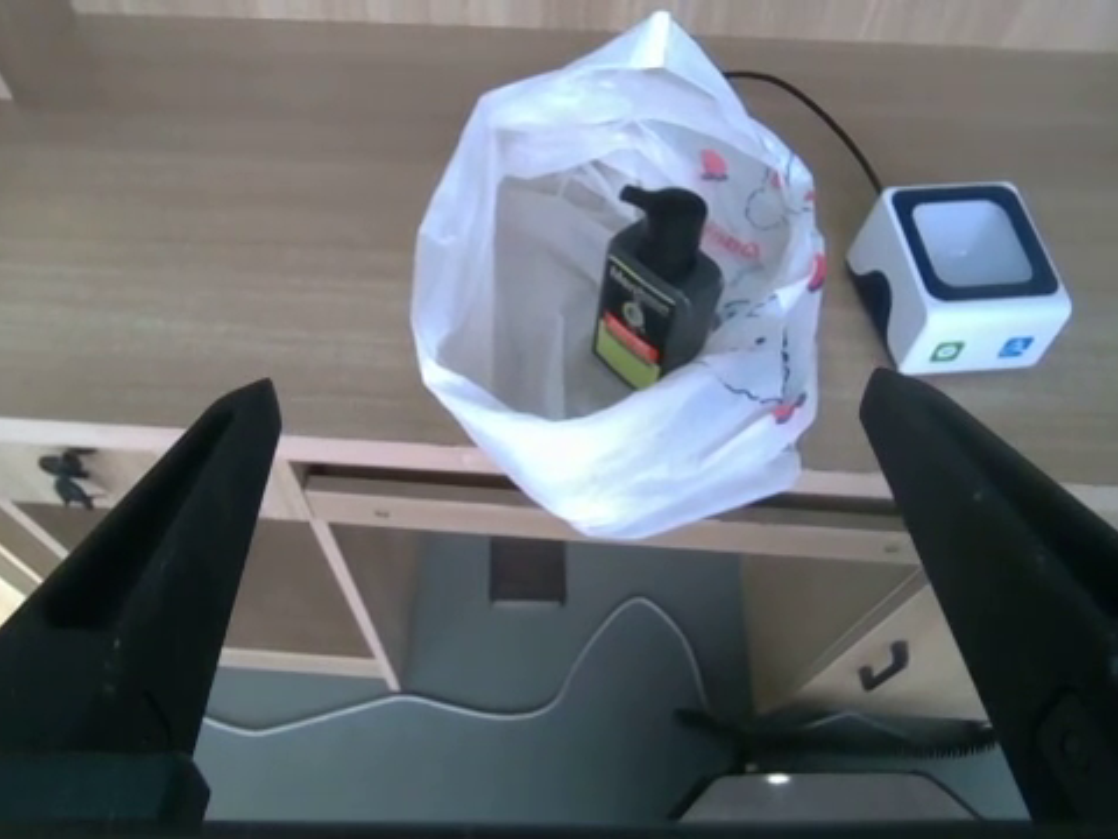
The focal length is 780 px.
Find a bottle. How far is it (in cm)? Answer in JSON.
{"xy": [664, 278], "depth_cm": 41.3}
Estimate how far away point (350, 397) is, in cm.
48.5
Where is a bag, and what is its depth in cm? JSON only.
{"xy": [639, 462], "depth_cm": 38.3}
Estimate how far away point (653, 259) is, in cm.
41.2
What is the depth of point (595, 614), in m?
1.130
